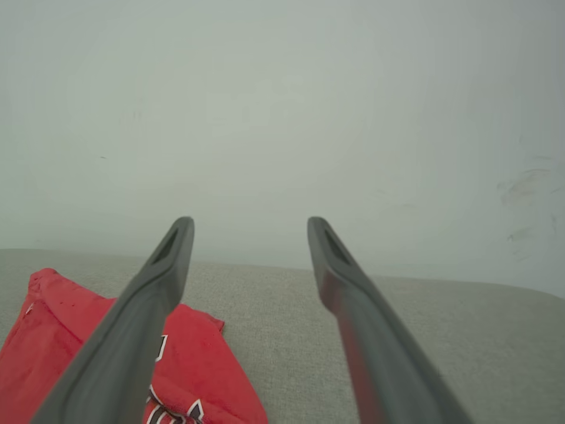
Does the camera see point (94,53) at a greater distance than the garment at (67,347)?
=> Yep
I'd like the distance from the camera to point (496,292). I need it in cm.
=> 43.1
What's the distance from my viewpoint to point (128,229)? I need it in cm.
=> 65.6
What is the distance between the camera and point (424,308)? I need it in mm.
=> 380
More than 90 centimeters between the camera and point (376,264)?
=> Nope
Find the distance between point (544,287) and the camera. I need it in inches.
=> 23.9
